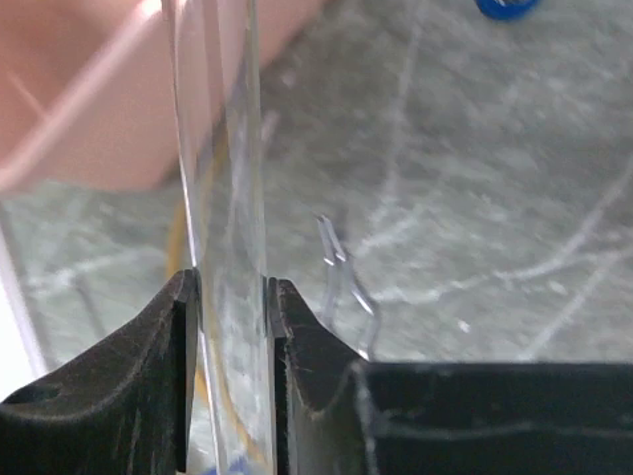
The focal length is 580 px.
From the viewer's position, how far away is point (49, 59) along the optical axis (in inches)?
17.30

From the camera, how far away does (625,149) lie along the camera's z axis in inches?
13.03

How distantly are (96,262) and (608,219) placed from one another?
33.4 centimetres

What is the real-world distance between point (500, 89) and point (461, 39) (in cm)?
4.1

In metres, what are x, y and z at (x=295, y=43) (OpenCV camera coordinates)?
(-0.015, -0.134, 0.393)

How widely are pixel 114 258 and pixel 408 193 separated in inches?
8.43

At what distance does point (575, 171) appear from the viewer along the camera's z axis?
33.6 cm

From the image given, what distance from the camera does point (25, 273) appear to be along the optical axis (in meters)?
0.430

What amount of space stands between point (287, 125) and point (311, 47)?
0.056 meters

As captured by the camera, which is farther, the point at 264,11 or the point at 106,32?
the point at 106,32

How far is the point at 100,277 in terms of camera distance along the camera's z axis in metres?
0.412

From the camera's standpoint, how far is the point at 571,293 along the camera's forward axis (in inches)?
12.99

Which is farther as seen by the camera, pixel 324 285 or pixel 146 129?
pixel 324 285

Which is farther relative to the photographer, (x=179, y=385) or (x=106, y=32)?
(x=106, y=32)

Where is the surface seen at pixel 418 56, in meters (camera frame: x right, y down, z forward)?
(0.063, -0.115, 0.368)

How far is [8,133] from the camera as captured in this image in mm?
325

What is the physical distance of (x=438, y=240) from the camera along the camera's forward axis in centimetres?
35.2
